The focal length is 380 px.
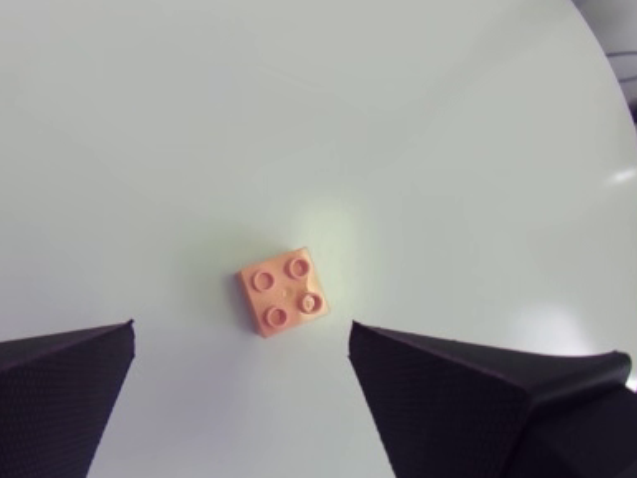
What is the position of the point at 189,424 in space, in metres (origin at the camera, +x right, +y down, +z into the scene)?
(-0.057, 0.088, 0.154)

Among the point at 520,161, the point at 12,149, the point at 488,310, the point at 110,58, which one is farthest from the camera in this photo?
the point at 520,161

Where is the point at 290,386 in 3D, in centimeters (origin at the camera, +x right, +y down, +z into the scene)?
(-1.2, 7.1, 17.2)

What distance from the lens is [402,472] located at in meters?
0.078

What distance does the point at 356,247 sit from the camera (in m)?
0.192

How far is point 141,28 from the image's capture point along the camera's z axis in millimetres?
171

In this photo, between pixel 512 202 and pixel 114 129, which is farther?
pixel 512 202

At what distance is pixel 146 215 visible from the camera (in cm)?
16.1

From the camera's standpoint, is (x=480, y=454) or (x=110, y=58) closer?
(x=480, y=454)

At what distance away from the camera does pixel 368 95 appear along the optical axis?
0.682 ft

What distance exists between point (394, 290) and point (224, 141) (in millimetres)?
116

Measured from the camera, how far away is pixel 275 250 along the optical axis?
17.8 cm

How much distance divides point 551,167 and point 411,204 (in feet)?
0.497

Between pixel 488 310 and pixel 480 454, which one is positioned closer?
pixel 480 454

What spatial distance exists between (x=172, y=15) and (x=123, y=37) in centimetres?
3.2

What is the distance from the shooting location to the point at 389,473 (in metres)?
0.183

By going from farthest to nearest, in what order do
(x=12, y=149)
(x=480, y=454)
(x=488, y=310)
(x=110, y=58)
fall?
(x=488, y=310), (x=110, y=58), (x=12, y=149), (x=480, y=454)

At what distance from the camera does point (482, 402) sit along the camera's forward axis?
0.056 metres

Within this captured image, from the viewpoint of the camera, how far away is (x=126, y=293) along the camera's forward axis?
15.4 centimetres

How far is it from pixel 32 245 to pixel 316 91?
16.9cm

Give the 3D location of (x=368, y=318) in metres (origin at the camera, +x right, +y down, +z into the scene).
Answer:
(0.026, 0.040, 0.189)

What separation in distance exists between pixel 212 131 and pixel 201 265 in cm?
6.7
